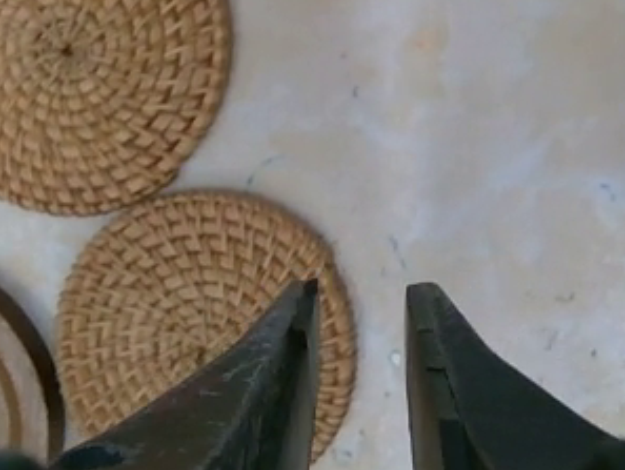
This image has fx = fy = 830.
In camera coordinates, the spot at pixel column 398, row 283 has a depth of 25.8 centimeters.
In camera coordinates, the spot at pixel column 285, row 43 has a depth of 25.6 centimeters.
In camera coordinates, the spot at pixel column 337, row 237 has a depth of 26.0 centimeters.
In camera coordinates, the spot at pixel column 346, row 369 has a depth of 25.8 centimeters.
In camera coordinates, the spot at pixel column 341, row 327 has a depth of 25.7 centimeters.
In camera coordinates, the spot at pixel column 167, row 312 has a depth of 26.8 centimeters.
